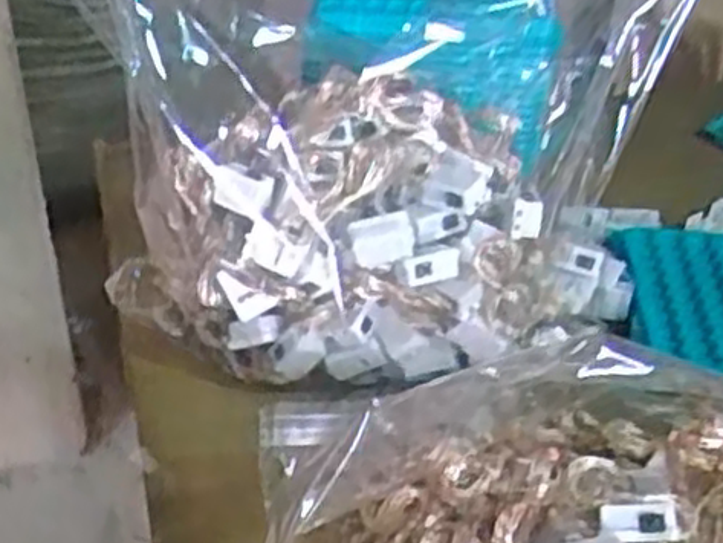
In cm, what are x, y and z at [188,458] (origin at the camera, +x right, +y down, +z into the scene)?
(-8.0, 8.7, 46.2)

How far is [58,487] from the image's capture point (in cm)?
128.2

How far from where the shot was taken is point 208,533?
42.5 cm

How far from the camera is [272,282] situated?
1.487 ft

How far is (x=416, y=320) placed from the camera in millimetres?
467

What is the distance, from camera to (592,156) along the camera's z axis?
0.457 metres

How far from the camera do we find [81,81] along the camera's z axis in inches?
55.61

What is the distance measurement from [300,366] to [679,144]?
0.369 meters

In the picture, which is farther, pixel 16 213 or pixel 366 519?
pixel 16 213

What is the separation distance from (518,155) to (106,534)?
0.922 meters

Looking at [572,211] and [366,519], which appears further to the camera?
[572,211]

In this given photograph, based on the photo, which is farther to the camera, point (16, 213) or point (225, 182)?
point (16, 213)

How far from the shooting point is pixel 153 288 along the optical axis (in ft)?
1.762

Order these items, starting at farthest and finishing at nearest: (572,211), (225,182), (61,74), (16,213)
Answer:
(61,74), (16,213), (572,211), (225,182)

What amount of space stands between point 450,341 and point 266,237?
9.6 cm

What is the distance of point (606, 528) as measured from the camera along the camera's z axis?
37.5cm

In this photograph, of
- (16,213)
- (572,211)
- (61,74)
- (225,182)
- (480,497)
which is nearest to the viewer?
(480,497)

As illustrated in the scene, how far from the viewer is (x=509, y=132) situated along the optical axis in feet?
1.648

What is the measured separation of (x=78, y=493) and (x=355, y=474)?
94.3 centimetres

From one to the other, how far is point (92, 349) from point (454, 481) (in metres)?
1.116

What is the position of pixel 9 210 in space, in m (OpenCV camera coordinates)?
(-0.368, -0.066, 1.032)

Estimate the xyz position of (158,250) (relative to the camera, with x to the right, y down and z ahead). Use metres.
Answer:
(-0.102, -0.011, 0.502)
